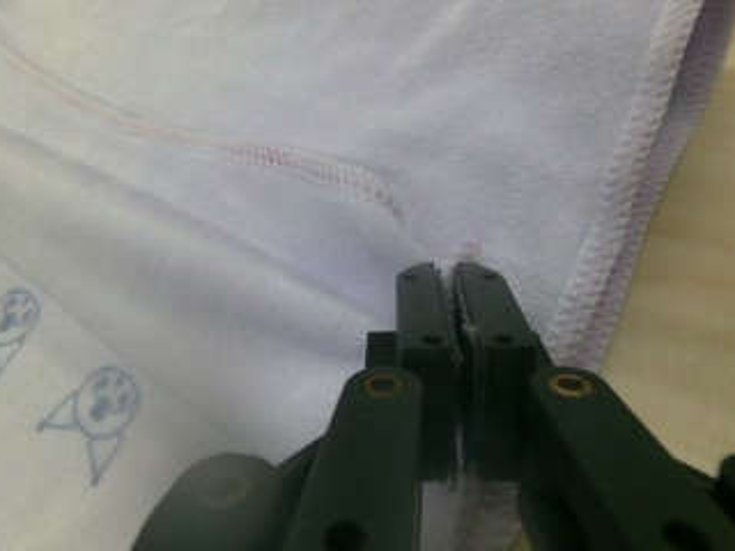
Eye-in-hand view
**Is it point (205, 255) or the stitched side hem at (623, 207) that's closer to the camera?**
That would be the stitched side hem at (623, 207).

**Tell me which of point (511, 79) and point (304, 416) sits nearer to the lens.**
Point (304, 416) is closest.

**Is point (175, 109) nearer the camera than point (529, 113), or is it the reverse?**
Point (529, 113) is closer to the camera.

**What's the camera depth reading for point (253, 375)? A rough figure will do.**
Approximately 12 centimeters.

